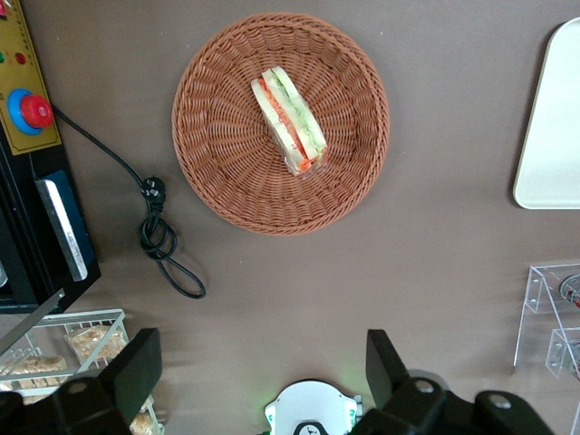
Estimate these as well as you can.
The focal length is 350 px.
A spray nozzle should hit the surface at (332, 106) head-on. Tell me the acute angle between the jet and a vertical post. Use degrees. 7°
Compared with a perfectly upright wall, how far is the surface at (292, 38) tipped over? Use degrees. 31°
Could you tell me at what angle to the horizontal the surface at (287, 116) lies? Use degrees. 46°
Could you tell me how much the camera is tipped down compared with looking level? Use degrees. 69°
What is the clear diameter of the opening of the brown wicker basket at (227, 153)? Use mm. 274 millimeters
